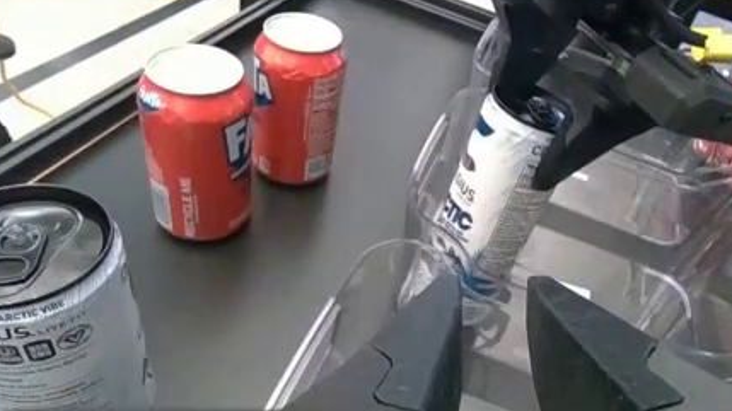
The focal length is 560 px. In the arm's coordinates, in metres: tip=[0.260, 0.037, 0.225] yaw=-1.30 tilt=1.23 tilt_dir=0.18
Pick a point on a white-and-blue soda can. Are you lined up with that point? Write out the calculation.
White-and-blue soda can: at (495, 193)
Going straight down, the gripper lands: below the image
Offset right in the image ≈ 0.039 m
Offset up in the image ≈ 0.166 m
Image right, in the arm's axes = (cos(yaw), sin(yaw)) = (cos(-1.30), sin(-1.30)) = (0.267, -0.964)
Image up, in the arm's axes = (-sin(yaw), cos(yaw)) = (0.964, 0.267)
Move = offset right × image right + offset up × image up = 0.039 × (0.267, -0.964) + 0.166 × (0.964, 0.267) = (0.170, 0.007) m
Target = tip + move = (0.260, 0.037) + (0.170, 0.007) = (0.430, 0.044) m
Length of the move = √(0.170² + 0.007²) = 0.170 m
Lined up (within 0.02 m)? 0.170 ≥ 0.02, so no
